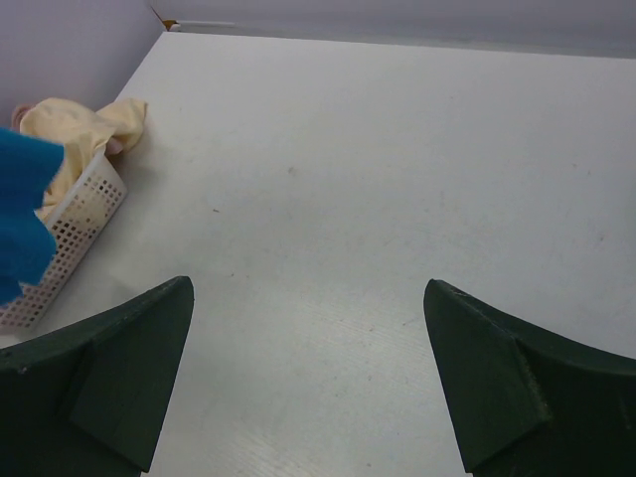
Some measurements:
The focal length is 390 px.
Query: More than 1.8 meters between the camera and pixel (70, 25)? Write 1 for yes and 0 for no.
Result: 0
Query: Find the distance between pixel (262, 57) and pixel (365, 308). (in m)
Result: 0.507
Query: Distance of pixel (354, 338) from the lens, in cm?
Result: 43.6
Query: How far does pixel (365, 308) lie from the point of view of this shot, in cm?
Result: 44.7
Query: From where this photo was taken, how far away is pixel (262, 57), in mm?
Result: 707
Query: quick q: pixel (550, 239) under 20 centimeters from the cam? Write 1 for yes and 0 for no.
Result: 0
